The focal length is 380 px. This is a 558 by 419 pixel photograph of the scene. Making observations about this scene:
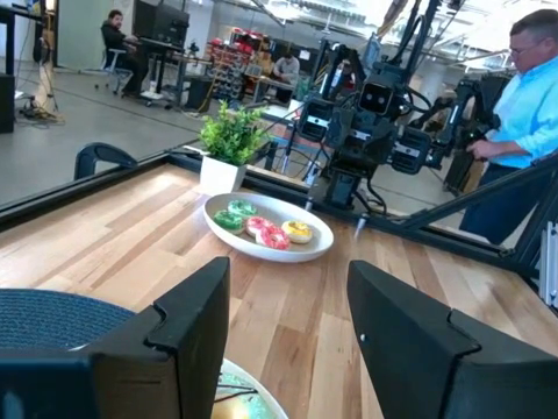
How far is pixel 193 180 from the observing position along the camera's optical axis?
0.739m

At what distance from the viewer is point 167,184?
681 mm

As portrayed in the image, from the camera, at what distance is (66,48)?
465.6 cm

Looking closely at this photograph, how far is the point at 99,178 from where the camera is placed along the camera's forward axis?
587 mm

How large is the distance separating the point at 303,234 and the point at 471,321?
0.501m

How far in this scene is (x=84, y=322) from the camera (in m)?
0.314

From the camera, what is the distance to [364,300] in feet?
0.309

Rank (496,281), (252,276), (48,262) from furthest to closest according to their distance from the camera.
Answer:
(496,281)
(252,276)
(48,262)

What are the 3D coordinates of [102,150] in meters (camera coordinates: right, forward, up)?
(-0.304, 0.636, 0.101)

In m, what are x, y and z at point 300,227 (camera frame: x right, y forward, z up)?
(0.032, 0.588, -0.028)

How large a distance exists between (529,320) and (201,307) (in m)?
0.638

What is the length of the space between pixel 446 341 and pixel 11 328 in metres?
0.337

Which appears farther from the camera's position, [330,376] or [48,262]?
[48,262]

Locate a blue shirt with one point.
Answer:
(534, 98)

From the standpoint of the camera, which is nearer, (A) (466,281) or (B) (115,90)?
(A) (466,281)

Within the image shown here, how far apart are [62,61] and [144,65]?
105.8 cm

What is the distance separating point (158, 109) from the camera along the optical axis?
5041 mm

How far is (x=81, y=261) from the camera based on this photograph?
0.399 m
